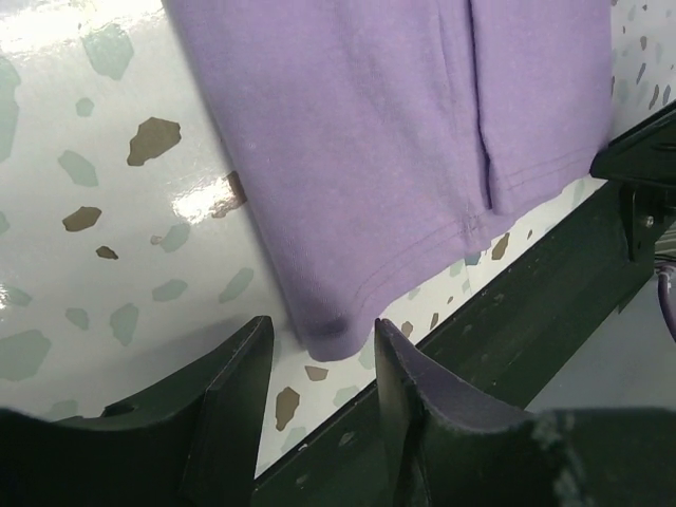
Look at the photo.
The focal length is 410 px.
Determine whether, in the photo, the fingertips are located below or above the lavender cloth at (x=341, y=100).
below
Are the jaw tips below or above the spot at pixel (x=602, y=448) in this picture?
above
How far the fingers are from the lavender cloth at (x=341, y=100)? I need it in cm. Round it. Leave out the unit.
9
